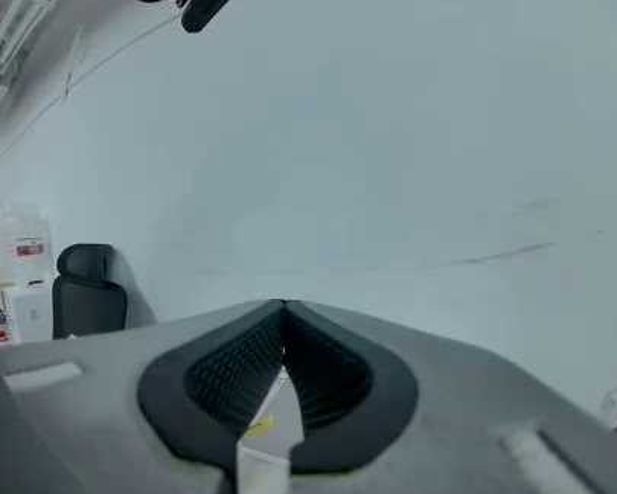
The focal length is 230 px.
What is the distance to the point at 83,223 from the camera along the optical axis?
33.13 inches

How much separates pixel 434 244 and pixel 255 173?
52.3 cm

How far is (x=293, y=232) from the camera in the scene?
0.625 meters

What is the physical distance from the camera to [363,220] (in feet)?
1.916

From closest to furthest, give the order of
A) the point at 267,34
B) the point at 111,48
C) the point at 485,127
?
the point at 485,127
the point at 267,34
the point at 111,48

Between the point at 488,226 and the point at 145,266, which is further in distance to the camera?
the point at 145,266

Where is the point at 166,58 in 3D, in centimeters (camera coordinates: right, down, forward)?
(-58.8, -74.6, 63.3)

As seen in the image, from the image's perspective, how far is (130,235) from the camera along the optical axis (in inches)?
30.03

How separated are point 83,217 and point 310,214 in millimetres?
1131

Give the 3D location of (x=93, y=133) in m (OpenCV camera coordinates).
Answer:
(-1.074, -0.501, 0.768)

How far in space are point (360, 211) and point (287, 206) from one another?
0.196 m

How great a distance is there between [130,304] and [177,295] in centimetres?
29.0

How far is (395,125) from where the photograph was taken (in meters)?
0.529

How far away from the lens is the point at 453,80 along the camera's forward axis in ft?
1.545

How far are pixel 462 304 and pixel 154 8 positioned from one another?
5.846 feet

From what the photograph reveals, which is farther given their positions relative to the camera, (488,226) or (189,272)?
(189,272)

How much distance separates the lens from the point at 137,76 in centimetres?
67.3

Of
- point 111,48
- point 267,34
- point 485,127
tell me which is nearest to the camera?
point 485,127

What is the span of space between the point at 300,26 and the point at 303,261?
2.438 ft

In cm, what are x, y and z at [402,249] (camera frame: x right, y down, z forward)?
(23.8, 1.2, 57.5)

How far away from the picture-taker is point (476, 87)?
0.460m

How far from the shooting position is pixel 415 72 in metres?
0.489
